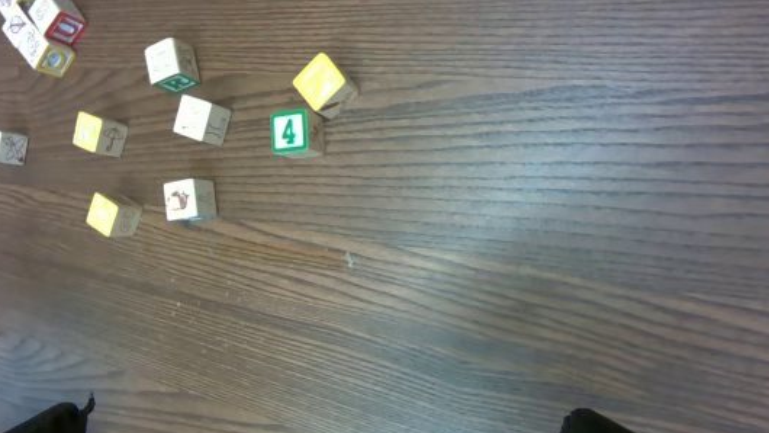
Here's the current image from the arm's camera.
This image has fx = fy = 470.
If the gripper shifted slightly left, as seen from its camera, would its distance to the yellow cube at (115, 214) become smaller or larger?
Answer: smaller
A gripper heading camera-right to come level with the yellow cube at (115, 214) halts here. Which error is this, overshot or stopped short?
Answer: overshot
